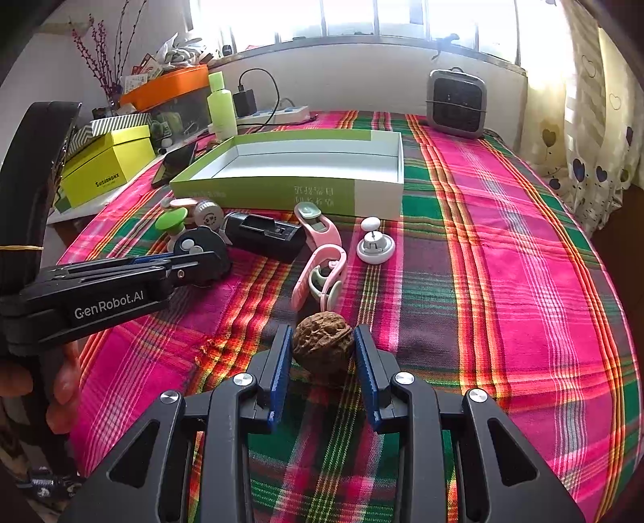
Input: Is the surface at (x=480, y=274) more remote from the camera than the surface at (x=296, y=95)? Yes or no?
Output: No.
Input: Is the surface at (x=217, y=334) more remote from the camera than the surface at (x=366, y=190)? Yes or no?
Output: No.
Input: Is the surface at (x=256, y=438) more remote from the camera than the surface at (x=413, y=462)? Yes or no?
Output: Yes.
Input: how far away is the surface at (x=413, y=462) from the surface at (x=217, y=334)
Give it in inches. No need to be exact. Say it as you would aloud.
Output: Five inches.
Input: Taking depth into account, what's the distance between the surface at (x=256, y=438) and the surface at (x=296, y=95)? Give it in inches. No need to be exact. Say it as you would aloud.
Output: Thirty inches.
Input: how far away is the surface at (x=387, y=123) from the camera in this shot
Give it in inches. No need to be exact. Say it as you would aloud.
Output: Seventeen inches.
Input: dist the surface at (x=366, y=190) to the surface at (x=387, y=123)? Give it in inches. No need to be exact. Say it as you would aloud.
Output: Fourteen inches.
